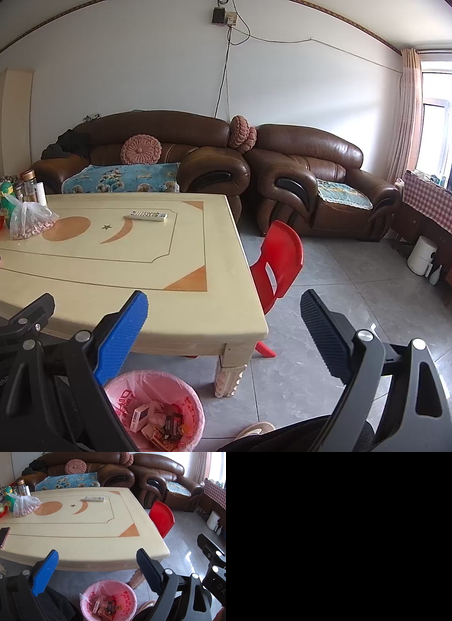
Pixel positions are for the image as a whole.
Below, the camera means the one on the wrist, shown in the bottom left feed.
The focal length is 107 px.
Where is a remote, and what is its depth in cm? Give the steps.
Location: (95, 498)
Edges: (84, 498), (104, 499)
Span in the image = sqrt((104 - 84)^2 + (499 - 498)^2) = 20 px
Physical span ≈ 14.1 cm
Distance from the camera = focal length * physical span / span in the image = 107 * 14.1 / 20 = 75.4 cm
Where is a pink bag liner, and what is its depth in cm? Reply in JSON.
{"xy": [124, 585], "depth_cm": 44.2}
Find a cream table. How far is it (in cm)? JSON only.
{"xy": [81, 549], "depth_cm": 39.3}
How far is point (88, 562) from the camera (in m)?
0.355
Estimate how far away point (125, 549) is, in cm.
39.2
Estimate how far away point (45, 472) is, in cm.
160.9
